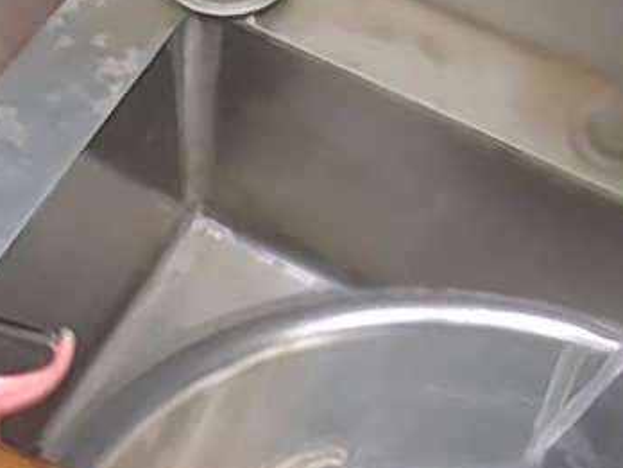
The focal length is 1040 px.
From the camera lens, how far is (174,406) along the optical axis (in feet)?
1.37

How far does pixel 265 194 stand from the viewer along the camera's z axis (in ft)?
2.58

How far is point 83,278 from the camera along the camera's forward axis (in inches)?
26.03

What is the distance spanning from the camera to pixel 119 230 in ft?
2.27

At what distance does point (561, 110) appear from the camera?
0.60 m

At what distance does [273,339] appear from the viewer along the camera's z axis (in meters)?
0.45

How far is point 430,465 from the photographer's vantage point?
50.8cm

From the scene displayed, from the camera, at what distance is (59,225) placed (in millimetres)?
574

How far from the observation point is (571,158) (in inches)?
23.18
